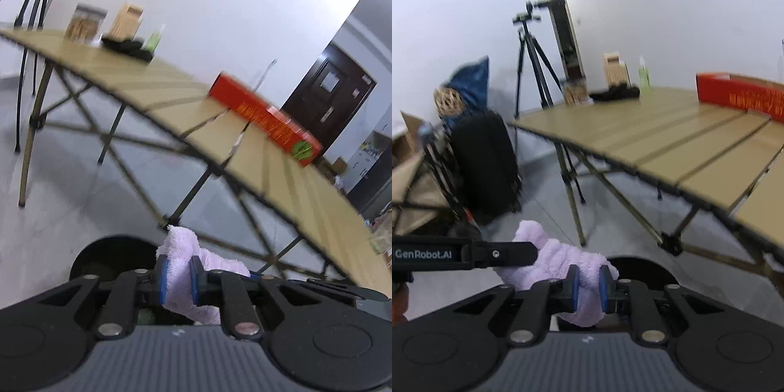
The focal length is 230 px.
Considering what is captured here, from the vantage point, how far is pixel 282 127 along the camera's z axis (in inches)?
22.06

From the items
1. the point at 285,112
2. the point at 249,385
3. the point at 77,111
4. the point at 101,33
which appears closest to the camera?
the point at 249,385

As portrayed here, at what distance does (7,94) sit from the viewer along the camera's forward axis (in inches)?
35.67

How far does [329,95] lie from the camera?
3243 millimetres

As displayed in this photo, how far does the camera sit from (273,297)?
0.258ft

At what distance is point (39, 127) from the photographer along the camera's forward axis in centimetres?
43.0

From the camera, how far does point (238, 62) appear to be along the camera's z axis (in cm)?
157.5

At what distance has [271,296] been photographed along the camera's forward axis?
8.0 cm

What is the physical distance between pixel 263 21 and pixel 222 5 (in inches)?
13.40

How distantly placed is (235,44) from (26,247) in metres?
1.83

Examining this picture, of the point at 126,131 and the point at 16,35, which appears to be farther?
the point at 126,131

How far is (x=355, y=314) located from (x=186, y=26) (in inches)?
81.36

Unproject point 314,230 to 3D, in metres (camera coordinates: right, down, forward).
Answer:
(0.169, 0.047, 0.298)

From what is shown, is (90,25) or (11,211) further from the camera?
(11,211)

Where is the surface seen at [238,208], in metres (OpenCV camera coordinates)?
(0.245, 0.070, 1.320)

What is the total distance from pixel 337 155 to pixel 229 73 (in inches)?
117.95

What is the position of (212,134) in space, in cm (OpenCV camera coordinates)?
(2.5, -9.0, 33.5)

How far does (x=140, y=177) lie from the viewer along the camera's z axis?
1.03 meters

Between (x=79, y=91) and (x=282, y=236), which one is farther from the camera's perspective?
(x=282, y=236)

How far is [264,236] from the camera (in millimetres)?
375

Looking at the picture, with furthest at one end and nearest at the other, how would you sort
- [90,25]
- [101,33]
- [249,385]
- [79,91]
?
[101,33] > [79,91] > [90,25] > [249,385]

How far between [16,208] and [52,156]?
311 millimetres

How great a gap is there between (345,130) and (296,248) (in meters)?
3.17
